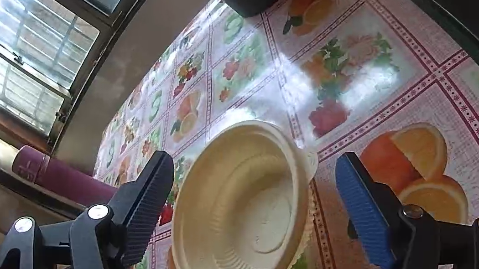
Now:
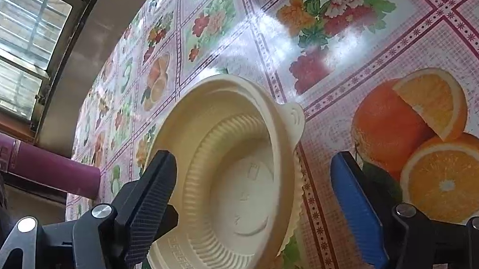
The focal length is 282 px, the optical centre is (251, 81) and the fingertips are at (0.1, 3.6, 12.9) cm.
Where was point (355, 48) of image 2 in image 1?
[363, 103]
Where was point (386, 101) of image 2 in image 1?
[384, 148]
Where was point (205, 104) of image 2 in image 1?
[235, 144]
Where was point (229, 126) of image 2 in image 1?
[254, 162]
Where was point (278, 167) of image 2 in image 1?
[295, 197]
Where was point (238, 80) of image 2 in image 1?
[265, 125]
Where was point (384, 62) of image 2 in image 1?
[385, 116]
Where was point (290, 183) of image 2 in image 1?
[304, 210]
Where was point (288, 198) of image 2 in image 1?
[301, 223]
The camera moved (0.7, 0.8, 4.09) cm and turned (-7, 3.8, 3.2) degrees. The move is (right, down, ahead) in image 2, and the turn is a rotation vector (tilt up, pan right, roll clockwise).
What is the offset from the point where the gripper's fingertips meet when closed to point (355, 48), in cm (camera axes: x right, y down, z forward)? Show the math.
Match in image 1: (363, 103)
Lens distortion: too large to triangulate
Depth ≈ 16.8 cm
Right of the camera ≈ 6.5 cm
Down from the camera ≈ -2.1 cm
From the fingertips = (right, down, depth) - fingertips = (6.5, -2.1, 16.8) - (0.1, 3.6, 12.9) = (6.4, -5.7, 3.9) cm
If I closed now, would that point be between the fingertips? no
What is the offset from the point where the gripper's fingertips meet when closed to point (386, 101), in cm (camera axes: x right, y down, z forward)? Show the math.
Match in image 1: (384, 148)
Lens distortion: too large to triangulate
Depth ≈ 14.0 cm
Right of the camera ≈ 7.3 cm
Down from the camera ≈ 1.1 cm
From the fingertips = (right, down, depth) - fingertips = (7.3, 1.1, 14.0) - (0.1, 3.6, 12.9) = (7.2, -2.5, 1.1) cm
If I closed now, would that point be between the fingertips? no
